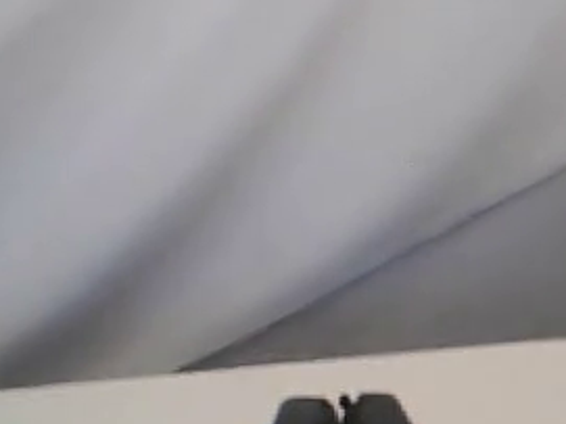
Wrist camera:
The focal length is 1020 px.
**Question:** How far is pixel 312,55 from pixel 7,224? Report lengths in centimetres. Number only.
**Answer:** 30.1

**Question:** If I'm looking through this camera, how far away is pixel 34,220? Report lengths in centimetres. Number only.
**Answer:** 90.2

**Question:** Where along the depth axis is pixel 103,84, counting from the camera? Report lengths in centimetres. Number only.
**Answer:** 87.7

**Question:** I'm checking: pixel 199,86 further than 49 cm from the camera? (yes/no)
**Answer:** yes

